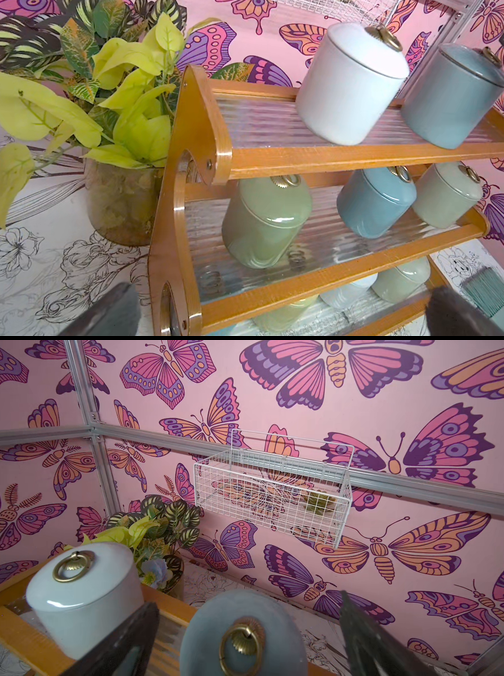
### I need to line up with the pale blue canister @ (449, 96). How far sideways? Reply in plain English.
Something like 165 mm to the right.

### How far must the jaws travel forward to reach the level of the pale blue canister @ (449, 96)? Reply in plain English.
That'd be 219 mm.

